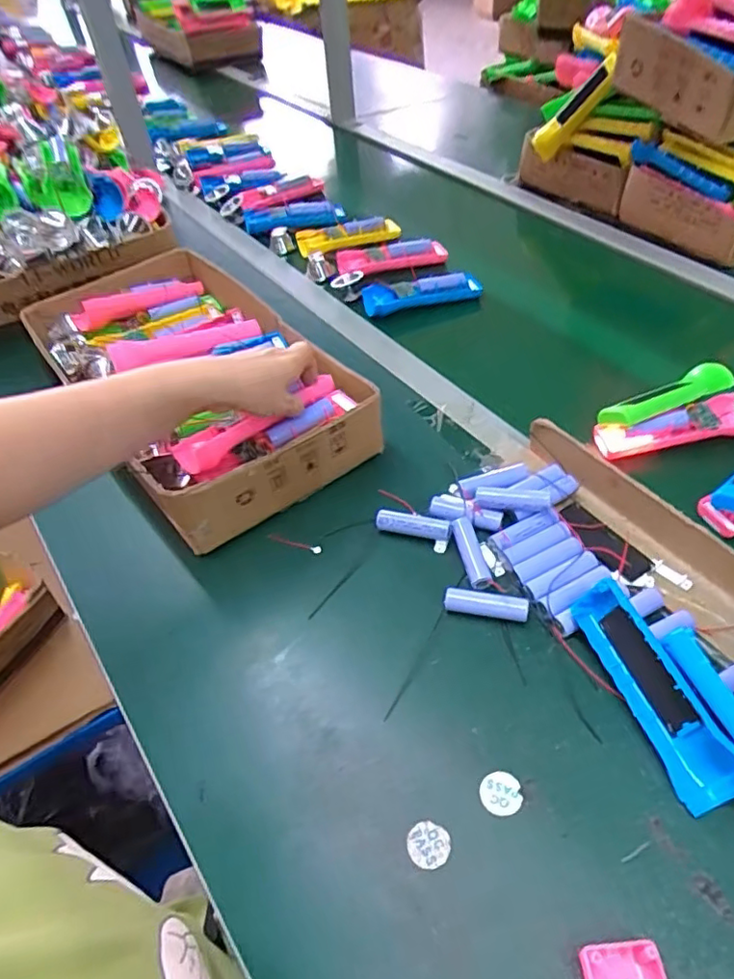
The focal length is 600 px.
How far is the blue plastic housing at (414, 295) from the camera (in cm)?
77.9
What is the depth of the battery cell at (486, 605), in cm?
47.8
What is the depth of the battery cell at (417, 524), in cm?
53.2
